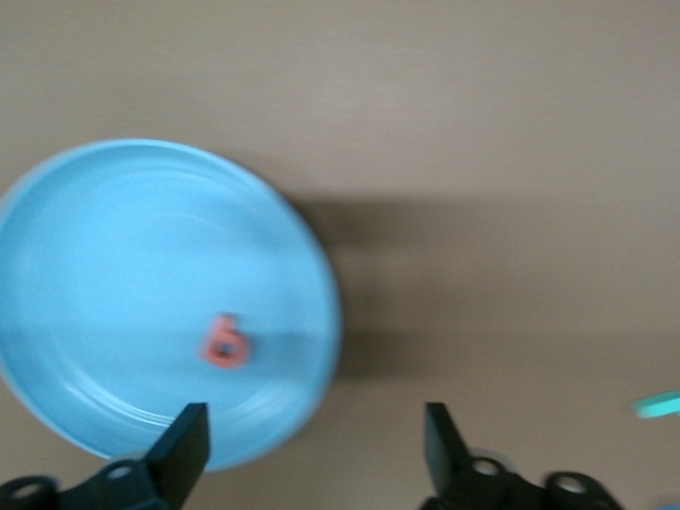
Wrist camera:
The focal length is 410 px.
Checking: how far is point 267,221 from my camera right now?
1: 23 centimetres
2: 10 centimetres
1

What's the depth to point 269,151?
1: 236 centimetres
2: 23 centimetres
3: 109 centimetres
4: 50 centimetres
2

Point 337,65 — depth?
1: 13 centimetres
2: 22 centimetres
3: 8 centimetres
2

